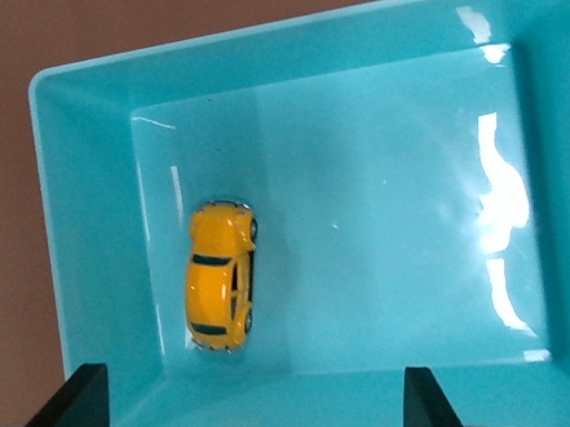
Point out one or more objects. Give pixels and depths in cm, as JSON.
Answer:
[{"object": "yellow beetle car", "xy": [220, 293], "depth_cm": 34.7}, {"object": "teal bin", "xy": [79, 259], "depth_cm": 32.8}]

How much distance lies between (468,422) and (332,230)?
0.493 feet

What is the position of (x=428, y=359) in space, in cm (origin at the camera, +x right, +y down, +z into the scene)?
(10.2, 10.3, 36.0)

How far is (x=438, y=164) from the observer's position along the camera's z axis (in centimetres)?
34.7

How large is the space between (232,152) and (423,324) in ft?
0.615

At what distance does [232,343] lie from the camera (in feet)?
1.217

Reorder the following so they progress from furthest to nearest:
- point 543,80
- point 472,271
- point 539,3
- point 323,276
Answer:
1. point 323,276
2. point 472,271
3. point 543,80
4. point 539,3

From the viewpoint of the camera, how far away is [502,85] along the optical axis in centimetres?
33.4

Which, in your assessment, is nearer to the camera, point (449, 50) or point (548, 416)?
point (548, 416)

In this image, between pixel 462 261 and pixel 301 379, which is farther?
pixel 301 379

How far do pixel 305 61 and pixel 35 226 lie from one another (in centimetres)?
27.1

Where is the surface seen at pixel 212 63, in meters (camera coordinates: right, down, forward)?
(-0.045, -0.093, 0.305)

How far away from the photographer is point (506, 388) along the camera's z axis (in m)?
0.316

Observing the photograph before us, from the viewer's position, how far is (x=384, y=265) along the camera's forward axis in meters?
0.361

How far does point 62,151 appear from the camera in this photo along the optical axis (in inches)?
12.66

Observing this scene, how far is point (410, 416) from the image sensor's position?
143 mm

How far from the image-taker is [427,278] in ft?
1.166

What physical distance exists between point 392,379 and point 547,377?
0.324ft
